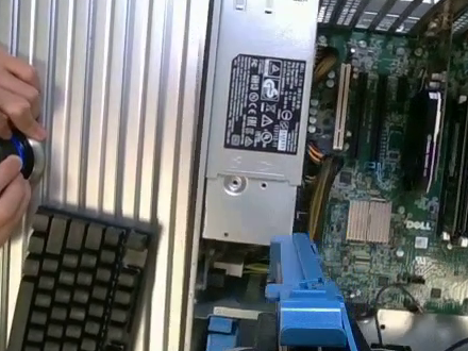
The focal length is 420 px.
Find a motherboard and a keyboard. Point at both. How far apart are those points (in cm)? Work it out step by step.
Motherboard: pixel (463, 141), depth ≈ 42.0 cm
Keyboard: pixel (85, 264), depth ≈ 42.9 cm
Difference in the image plane ≈ 40.5 cm
Depth difference = 42.9 - 42.0 = 0.9 cm
Total distance = √(difference in the image plane² + depth difference²) = √(40.5² + 0.9²) = 40.5 cm
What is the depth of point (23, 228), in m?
0.461
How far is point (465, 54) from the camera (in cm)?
43.4
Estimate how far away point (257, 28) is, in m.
0.283
